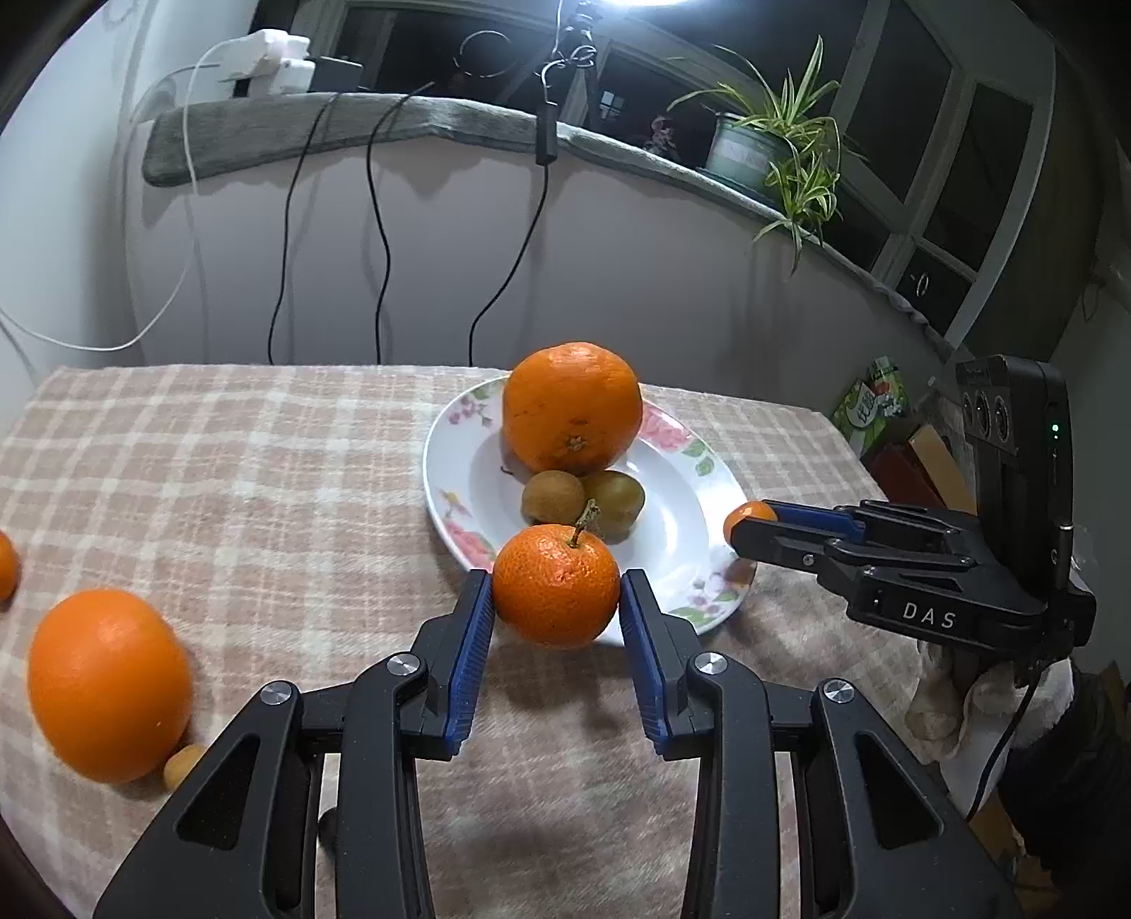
Q1. For a two-finger grasp, how wide is the big orange at (571, 400)? (Unit: meters) Answer in a sentence.
A1. The estimated width of the big orange at (571, 400) is 0.070 meters.

Q2. Measure the straight-line distance from the big orange at (571, 400) to the potted plant at (779, 151). (Unit: meters) Answer in a sentence.
A2. A straight line from the big orange at (571, 400) to the potted plant at (779, 151) would be 0.528 meters long.

Q3. I need to know which is nearer the camera, the big orange at (571, 400) or the potted plant at (779, 151). Answer in a sentence.
A3. Of the big orange at (571, 400) and the potted plant at (779, 151), the camera is closer to the big orange.

Q4. Range to the flowered white plate at (700, 582)? (Unit: meters) Answer in a sentence.
A4. The flowered white plate at (700, 582) has a depth from the camera of 0.201 meters.

